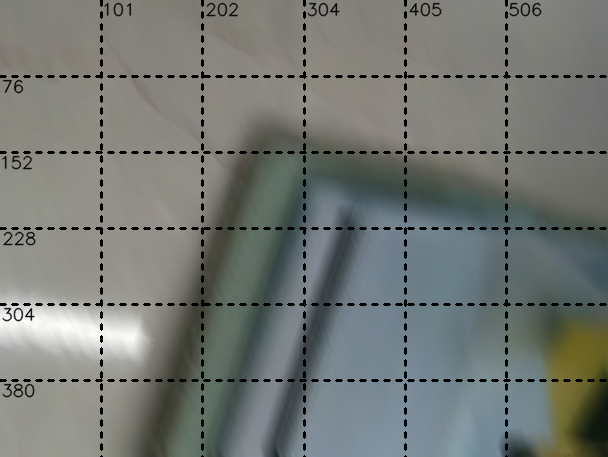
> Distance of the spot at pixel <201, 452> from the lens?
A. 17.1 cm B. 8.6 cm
A
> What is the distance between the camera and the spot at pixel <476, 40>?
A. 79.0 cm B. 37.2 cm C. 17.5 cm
C
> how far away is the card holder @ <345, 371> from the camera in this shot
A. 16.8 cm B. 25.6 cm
A
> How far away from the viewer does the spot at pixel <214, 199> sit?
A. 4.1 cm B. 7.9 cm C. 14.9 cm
C
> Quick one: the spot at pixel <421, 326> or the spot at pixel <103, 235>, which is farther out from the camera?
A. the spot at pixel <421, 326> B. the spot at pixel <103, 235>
A
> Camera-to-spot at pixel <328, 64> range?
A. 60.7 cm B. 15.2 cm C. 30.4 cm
B
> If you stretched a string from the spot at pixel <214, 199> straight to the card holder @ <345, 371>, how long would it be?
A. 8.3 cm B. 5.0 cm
B
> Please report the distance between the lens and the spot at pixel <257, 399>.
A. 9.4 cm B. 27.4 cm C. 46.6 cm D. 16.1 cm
D
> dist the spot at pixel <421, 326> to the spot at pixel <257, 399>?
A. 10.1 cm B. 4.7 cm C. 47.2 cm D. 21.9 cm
B
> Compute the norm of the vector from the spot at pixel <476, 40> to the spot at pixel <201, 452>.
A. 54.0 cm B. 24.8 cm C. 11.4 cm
C
